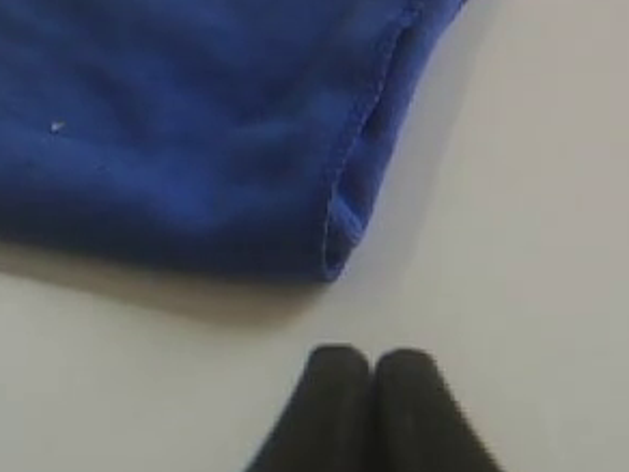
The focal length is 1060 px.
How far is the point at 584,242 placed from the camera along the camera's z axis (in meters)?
0.307

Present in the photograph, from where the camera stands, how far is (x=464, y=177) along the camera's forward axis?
0.327 meters

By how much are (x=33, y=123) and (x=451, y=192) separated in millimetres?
135

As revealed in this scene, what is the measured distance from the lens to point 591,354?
0.284 m

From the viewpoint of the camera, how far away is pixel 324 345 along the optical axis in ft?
0.956

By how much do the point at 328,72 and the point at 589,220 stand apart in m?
0.094

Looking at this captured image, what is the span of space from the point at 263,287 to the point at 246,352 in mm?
22

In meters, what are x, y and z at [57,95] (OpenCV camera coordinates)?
(-0.084, -0.046, 0.351)

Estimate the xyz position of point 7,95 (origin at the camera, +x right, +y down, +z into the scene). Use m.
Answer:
(-0.100, -0.046, 0.352)

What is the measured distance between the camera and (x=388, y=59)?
33.3 centimetres

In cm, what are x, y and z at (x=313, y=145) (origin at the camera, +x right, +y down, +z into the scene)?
(0.0, -2.7, 31.1)

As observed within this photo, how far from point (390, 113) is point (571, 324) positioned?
0.088m

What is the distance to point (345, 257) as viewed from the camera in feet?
1.006

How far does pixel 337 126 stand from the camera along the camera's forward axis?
315 millimetres

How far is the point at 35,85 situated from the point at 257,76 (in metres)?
0.074

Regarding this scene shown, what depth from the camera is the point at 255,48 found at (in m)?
0.355

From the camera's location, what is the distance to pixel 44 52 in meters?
0.364
